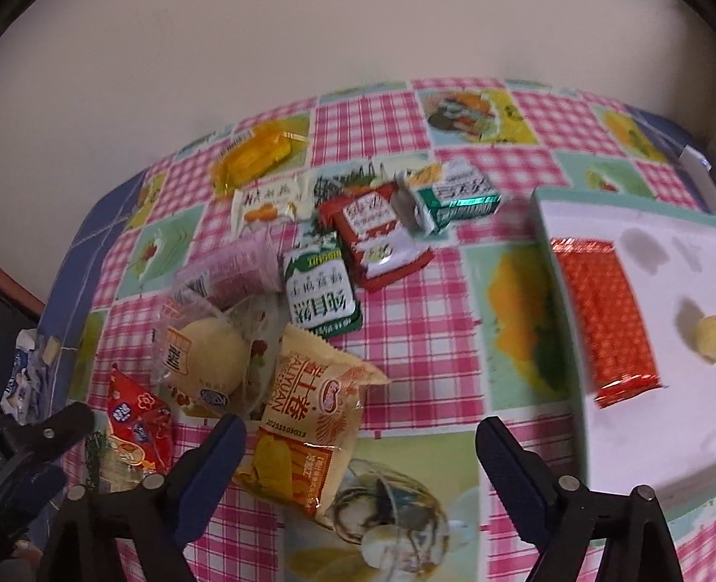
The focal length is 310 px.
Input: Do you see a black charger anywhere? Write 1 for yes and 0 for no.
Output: 0
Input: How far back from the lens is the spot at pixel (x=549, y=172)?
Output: About 9.4 in
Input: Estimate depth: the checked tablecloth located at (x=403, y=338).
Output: About 7.5 in
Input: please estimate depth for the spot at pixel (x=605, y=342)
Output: About 5.6 in
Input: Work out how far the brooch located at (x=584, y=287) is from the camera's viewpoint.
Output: Brooch not found
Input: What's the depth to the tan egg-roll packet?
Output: About 5.5 in
